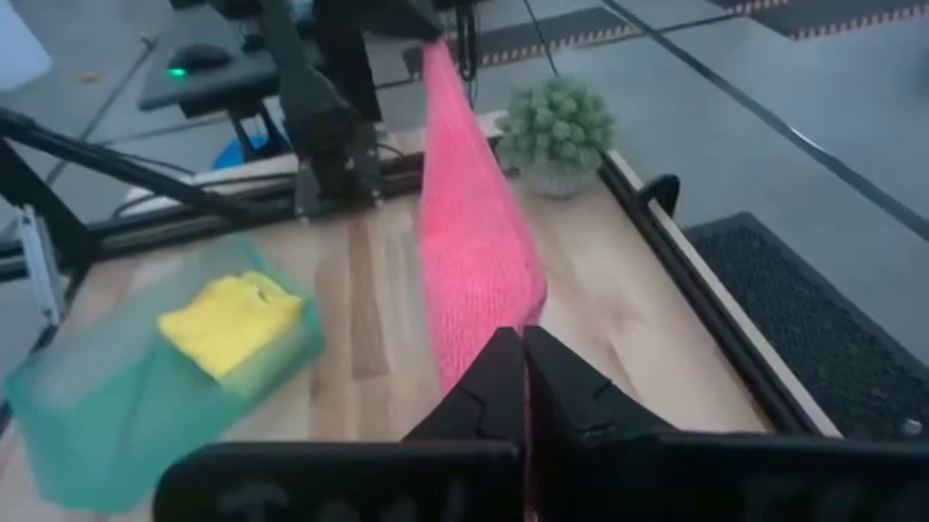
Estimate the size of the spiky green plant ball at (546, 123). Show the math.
Actual size: about 14.1 cm
Edge pixels: (497, 120), (611, 127)
Size in the image = sqrt((611 - 497)^2 + (127 - 120)^2) = 114 px
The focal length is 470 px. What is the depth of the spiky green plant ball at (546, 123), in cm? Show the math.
Distance = focal length * actual size / size in the image = 470 * 14.1 / 114 = 58.1 cm
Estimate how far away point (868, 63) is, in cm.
244.4
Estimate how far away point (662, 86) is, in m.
2.540
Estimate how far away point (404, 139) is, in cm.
78.5
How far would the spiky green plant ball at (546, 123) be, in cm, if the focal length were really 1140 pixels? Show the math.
Distance = focal length * actual size / size in the image = 1140 * 14.1 / 114 = 141.0 cm
